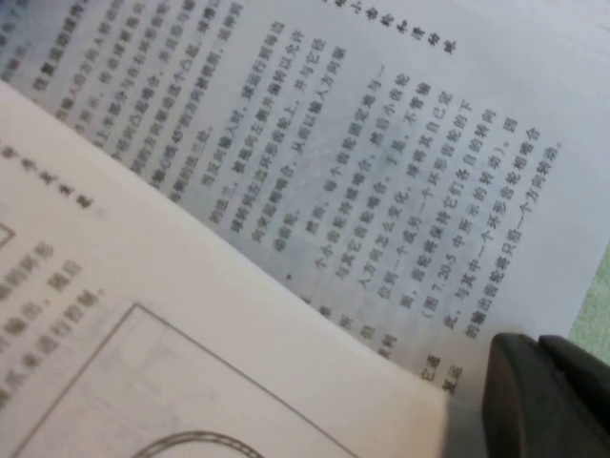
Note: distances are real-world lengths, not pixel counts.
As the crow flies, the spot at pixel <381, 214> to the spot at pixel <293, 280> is 0.9 inches.
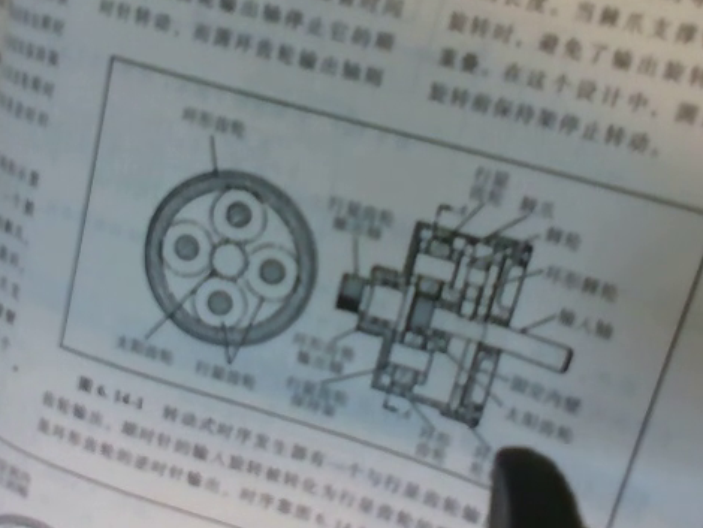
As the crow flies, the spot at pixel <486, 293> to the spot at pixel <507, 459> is 1.2 inches.
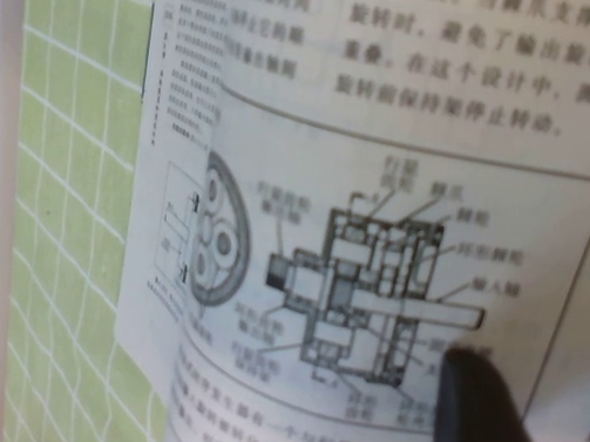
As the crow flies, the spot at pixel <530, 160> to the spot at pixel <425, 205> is 0.7 inches.
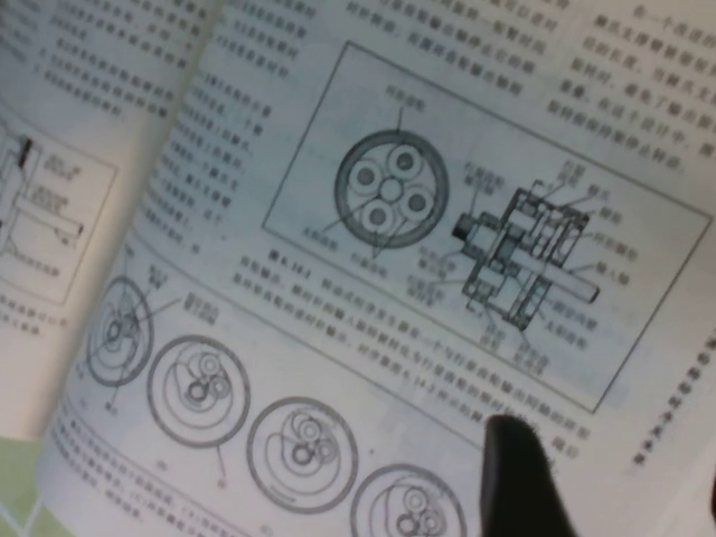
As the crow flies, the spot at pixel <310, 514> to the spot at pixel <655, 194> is 4.7 inches.
